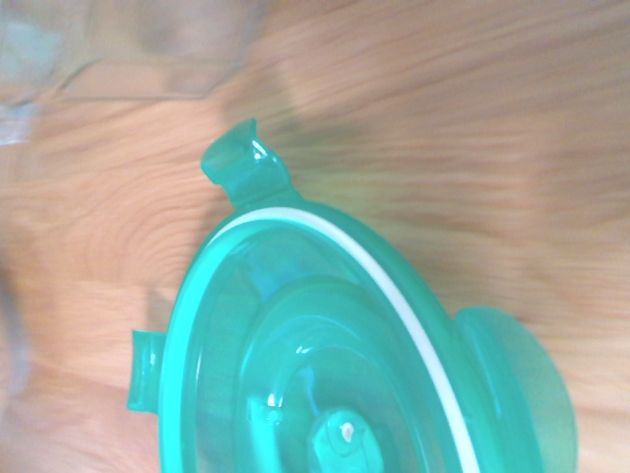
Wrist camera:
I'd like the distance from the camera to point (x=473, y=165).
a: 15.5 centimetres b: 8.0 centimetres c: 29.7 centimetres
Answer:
a
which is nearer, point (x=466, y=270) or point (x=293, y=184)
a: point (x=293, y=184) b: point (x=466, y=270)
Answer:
b
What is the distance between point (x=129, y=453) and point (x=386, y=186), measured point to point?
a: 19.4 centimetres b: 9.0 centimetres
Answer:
a
